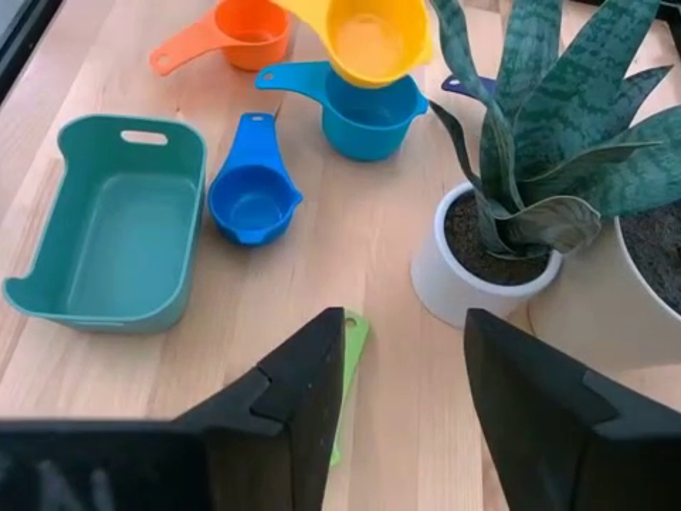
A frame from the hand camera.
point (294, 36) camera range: 50.1cm
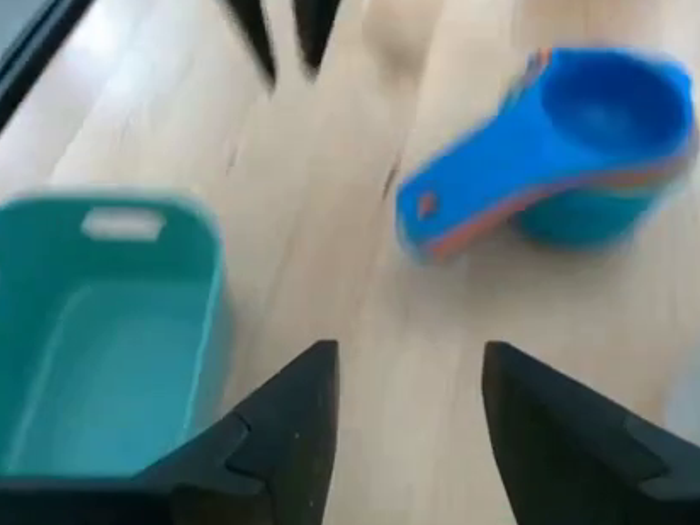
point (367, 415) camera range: 23.8cm
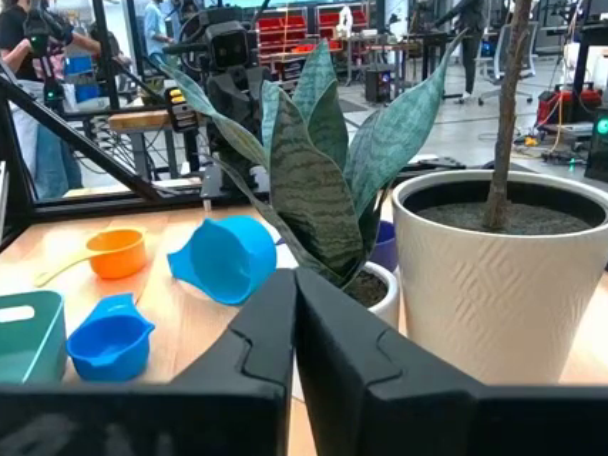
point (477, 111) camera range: 556.2cm
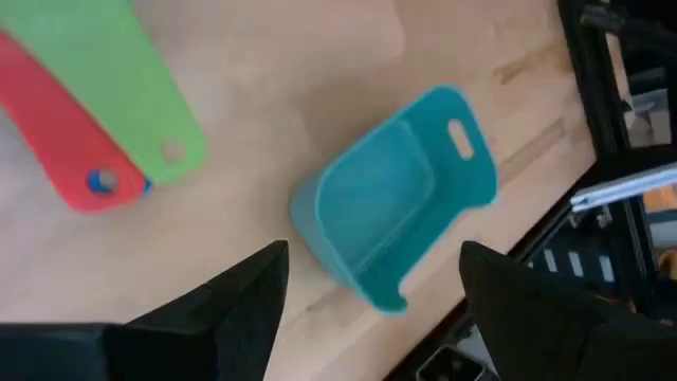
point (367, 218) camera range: 27.1cm
